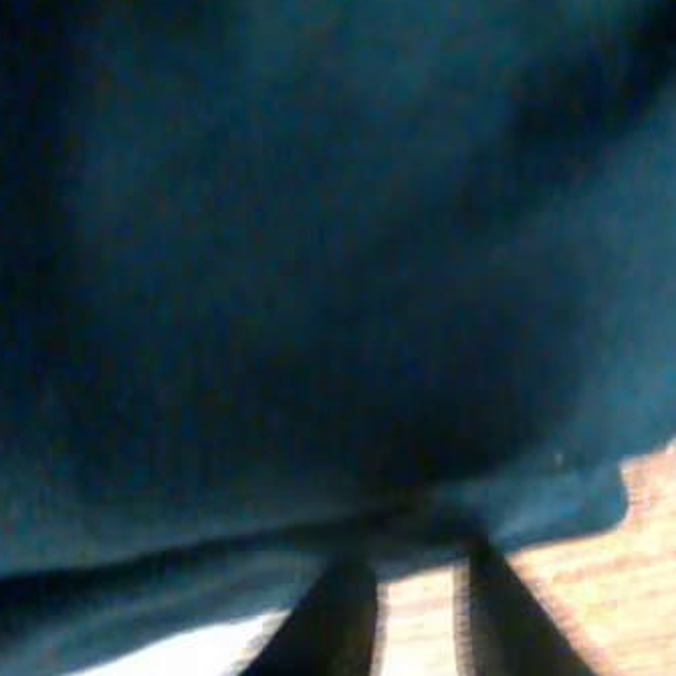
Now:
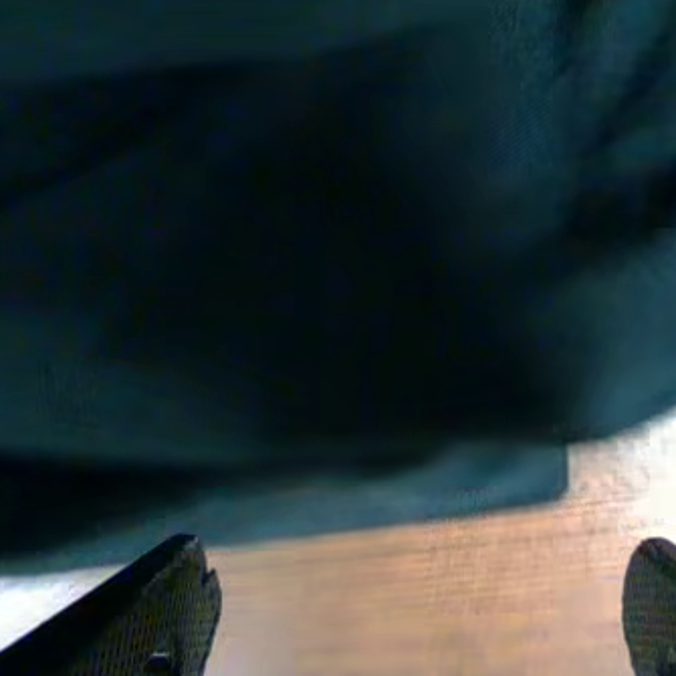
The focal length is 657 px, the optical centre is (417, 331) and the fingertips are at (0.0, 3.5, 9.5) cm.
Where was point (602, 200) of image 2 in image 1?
[556, 72]
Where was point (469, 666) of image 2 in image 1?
out of view
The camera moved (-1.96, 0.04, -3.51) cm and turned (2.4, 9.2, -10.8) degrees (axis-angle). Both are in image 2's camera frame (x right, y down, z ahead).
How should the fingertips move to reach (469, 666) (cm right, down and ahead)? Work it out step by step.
Same point in image 1: out of view, so can't triangulate
Depth ~ 15.3 cm
Right of the camera = (x - centre x) * depth / focal length = (469 - 417) * 15.3 / 657 = 1.2 cm
Down from the camera = (y - centre y) * depth / focal length = (666 - 331) * 15.3 / 657 = 7.8 cm
Offset = (right, down, depth) - fingertips = (1.2, 7.8, 15.3) - (0.0, 3.5, 9.5) = (1.2, 4.3, 5.8) cm
Between the fingers? no
